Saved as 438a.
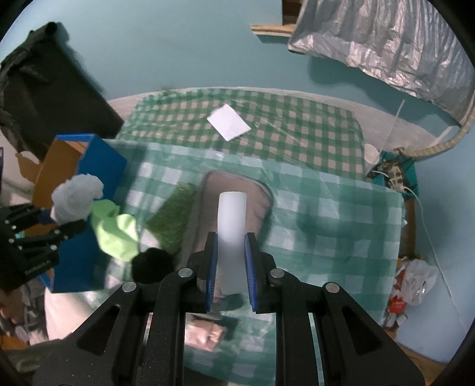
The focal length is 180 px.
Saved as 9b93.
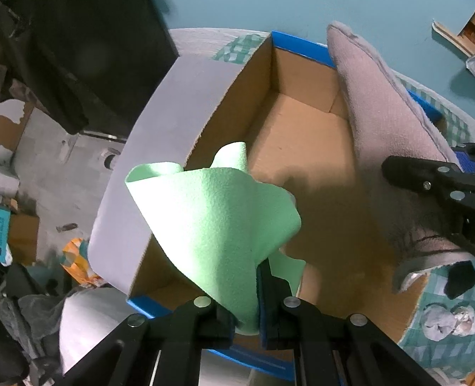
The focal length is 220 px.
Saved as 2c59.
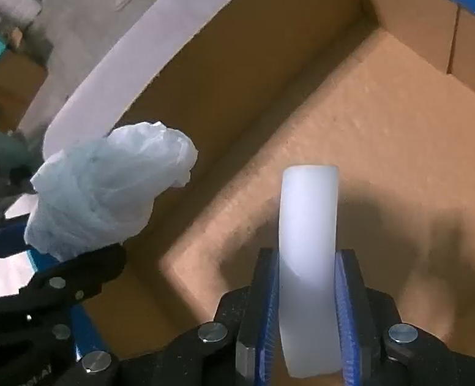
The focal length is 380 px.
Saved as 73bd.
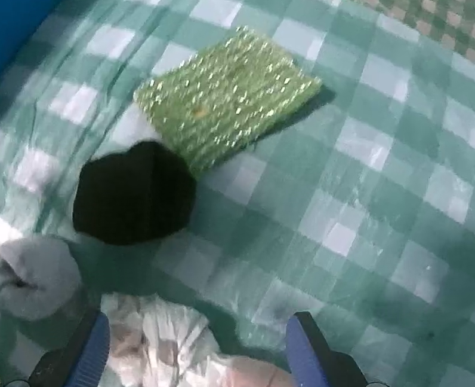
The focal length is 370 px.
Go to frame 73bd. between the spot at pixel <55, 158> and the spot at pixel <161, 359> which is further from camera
The spot at pixel <55, 158>
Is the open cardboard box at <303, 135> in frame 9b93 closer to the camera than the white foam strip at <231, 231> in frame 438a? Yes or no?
No
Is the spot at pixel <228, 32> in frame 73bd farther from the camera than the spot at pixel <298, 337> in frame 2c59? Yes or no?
Yes
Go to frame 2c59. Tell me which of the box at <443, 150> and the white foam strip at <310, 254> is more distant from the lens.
The box
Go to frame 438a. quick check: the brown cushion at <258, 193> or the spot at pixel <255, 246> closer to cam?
The spot at pixel <255, 246>
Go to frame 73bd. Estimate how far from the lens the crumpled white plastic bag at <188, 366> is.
~17.0 centimetres
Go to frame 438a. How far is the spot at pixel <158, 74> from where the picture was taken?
~72.9 centimetres
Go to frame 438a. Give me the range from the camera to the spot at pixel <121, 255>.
~26.4 centimetres
